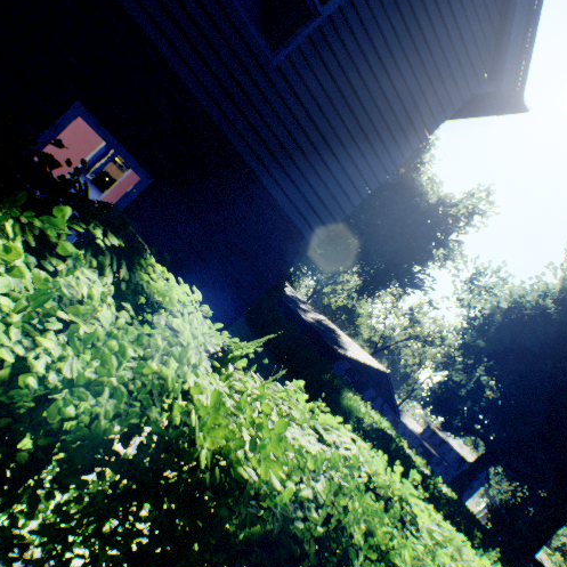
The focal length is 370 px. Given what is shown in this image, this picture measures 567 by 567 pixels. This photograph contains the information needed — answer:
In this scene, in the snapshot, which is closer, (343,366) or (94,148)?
(94,148)

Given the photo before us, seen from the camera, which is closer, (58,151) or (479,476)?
(58,151)

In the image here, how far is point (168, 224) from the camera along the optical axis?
439cm

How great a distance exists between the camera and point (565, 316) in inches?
935

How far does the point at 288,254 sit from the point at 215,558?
149 inches

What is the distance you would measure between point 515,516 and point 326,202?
58805 mm

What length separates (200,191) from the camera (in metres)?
4.41

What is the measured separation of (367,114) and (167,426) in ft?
15.4

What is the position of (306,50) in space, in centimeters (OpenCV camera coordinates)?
(26, -274, 436)

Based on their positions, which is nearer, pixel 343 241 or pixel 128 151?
pixel 128 151

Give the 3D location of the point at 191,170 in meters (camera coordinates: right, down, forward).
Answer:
(-1.10, -1.34, 4.30)

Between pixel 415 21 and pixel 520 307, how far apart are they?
26933mm

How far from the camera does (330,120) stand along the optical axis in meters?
4.74

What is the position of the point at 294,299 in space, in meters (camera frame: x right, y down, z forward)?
(1.41, 2.11, 47.64)

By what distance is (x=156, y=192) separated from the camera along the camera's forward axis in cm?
423

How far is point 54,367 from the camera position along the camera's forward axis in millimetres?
1192

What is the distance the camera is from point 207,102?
413 centimetres

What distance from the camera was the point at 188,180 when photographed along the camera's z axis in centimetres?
433

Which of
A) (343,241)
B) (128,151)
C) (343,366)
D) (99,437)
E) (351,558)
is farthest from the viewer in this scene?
(343,241)

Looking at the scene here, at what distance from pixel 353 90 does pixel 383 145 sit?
0.85m

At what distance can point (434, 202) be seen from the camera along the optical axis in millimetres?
35780

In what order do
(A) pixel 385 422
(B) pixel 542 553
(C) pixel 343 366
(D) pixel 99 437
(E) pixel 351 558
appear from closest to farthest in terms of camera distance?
(D) pixel 99 437
(E) pixel 351 558
(A) pixel 385 422
(C) pixel 343 366
(B) pixel 542 553

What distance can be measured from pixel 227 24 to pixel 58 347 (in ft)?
13.5
